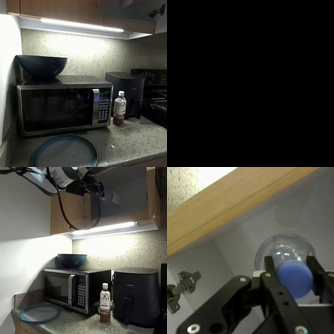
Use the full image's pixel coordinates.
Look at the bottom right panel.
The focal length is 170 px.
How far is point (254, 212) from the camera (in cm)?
42.5
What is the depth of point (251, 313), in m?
0.619
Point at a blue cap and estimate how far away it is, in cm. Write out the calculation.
Location: (294, 279)
Edges: (283, 262), (309, 291)
Size in pixels = sqrt((309 - 283)^2 + (291 - 262)^2) = 39 px
True size: about 3.2 cm
Depth = focal length * true size / size in pixels = 170 * 3.2 / 39 = 13.9 cm
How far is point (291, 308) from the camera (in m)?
0.083
